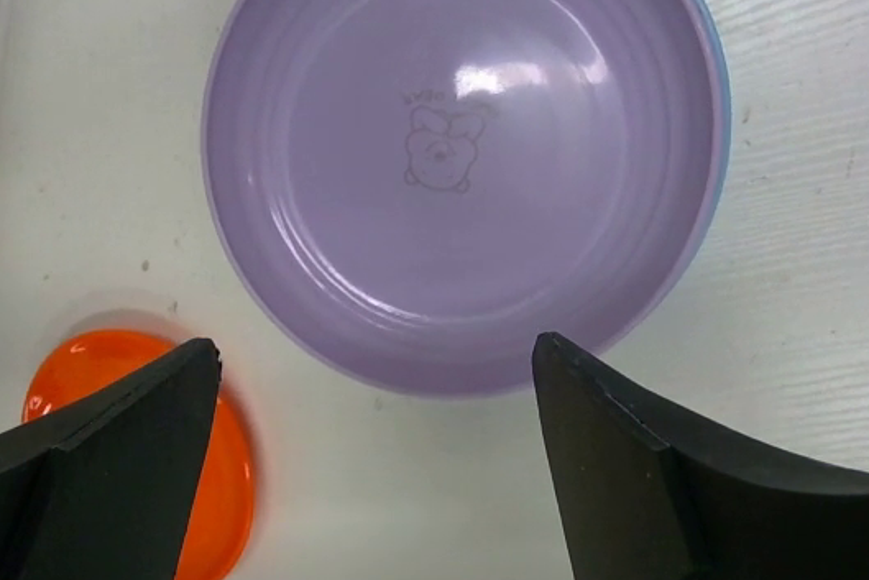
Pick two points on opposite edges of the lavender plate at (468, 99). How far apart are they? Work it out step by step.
Actual size ≈ 19.6 cm
Edges: (220, 228), (711, 23)
Apparent size = sqrt((711 - 220)^2 + (228 - 23)^2) = 532 px
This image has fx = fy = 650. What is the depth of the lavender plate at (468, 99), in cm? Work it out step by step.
Depth = focal length * actual size / apparent size = 650 * 19.6 / 532 = 23.9 cm
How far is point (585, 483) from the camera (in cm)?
11.0
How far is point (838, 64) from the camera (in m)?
0.23
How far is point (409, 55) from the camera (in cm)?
25.7
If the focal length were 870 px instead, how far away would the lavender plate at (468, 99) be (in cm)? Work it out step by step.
Depth = focal length * actual size / apparent size = 870 * 19.6 / 532 = 32.1 cm
